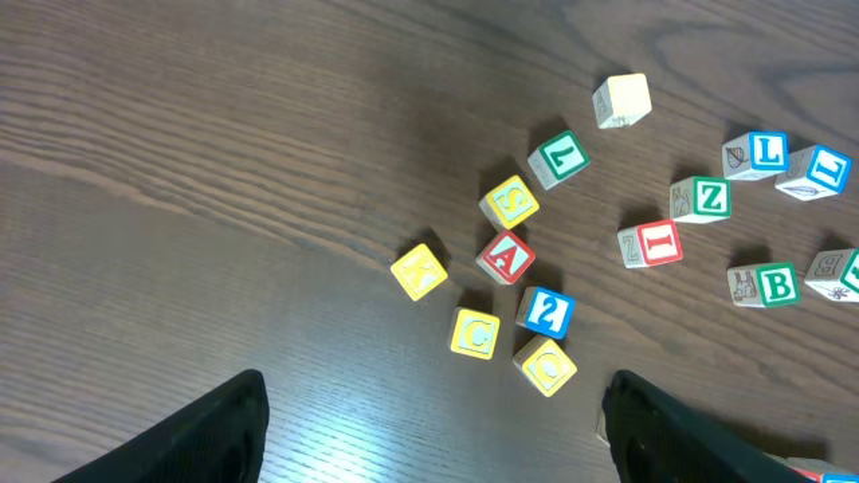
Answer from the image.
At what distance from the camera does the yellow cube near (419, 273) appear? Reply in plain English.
It's about 306mm away.
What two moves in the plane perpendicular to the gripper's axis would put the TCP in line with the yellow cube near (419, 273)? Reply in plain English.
It's 9mm to the left and 82mm down.
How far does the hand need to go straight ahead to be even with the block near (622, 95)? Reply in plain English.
271mm ahead.
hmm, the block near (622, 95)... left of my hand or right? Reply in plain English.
right
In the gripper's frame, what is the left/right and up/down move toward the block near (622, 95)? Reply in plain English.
You'd move 143mm to the right and 27mm up.
